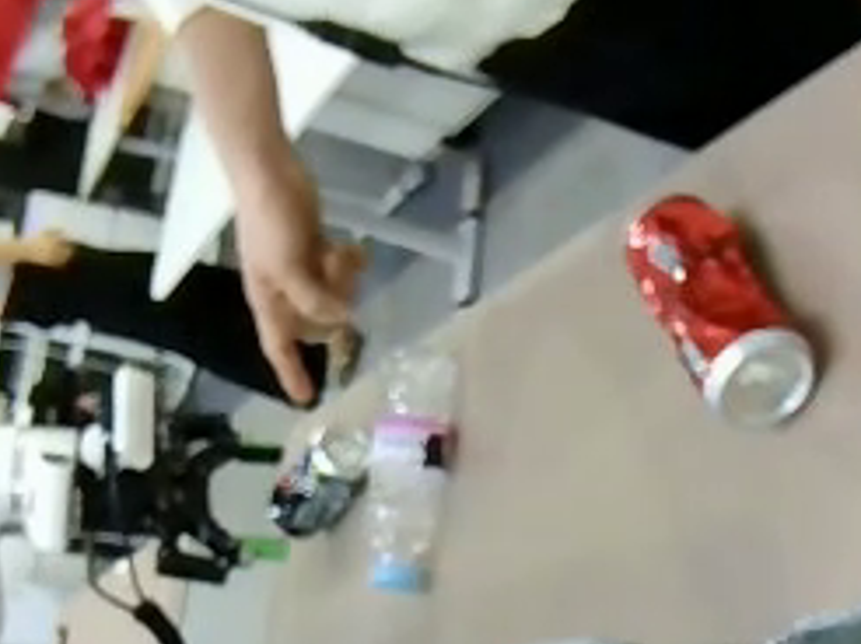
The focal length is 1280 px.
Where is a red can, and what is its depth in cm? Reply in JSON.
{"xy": [747, 355], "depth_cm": 52.7}
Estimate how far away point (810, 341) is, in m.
0.554
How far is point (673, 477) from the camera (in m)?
0.635
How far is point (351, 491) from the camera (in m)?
1.038
